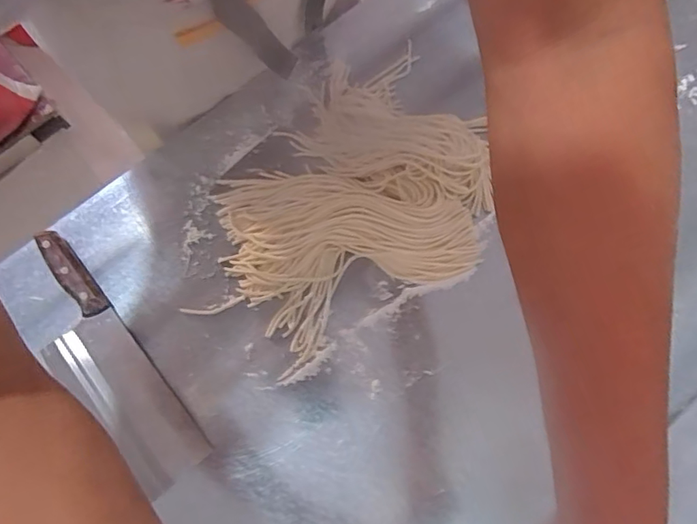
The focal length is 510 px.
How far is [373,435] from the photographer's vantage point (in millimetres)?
563

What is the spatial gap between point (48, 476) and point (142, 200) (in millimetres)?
418

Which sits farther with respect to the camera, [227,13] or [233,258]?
[233,258]

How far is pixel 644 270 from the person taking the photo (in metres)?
0.251

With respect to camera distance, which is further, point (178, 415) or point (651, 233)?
point (178, 415)

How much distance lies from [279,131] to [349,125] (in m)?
0.093

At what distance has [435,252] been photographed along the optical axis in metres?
0.591

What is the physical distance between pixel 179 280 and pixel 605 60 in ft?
1.637

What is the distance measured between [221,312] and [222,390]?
0.289 feet

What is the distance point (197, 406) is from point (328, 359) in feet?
0.509

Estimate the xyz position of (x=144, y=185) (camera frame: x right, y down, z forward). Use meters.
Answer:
(-0.263, -0.098, 0.649)

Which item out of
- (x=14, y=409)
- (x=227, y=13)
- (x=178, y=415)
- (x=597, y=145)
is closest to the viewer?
(x=597, y=145)

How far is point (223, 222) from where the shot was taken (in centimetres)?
62.3

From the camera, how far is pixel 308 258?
60.1cm

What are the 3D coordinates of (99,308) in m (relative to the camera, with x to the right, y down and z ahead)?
(-0.287, 0.053, 0.581)

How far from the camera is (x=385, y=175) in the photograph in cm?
61.7

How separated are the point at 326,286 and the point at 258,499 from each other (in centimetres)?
23.9

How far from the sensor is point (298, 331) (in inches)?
23.02

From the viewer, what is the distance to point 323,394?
0.573 metres

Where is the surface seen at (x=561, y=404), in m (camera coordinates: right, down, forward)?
(0.113, 0.075, 0.279)

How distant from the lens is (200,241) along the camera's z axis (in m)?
0.618

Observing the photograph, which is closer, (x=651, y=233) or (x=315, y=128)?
(x=651, y=233)

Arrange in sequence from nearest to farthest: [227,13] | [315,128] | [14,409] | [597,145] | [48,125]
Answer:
[597,145], [14,409], [227,13], [315,128], [48,125]
